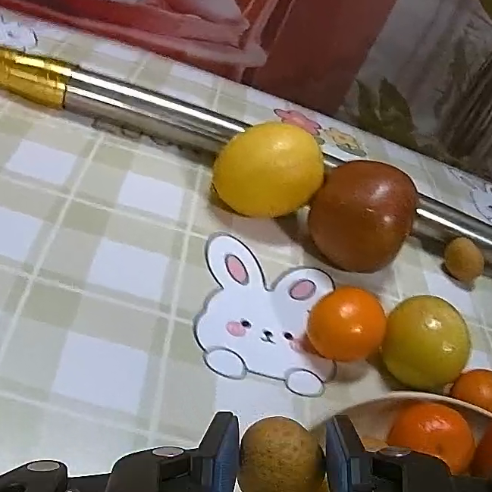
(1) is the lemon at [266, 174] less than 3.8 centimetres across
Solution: no
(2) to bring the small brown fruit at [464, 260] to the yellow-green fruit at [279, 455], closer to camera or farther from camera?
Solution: closer
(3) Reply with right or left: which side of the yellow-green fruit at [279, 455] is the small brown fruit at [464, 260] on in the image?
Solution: right
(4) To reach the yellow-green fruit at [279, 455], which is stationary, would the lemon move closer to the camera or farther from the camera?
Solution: closer
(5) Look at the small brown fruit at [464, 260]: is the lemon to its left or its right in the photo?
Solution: left
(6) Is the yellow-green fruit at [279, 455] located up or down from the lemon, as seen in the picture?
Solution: down
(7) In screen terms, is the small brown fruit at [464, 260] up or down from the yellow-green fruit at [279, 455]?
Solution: up
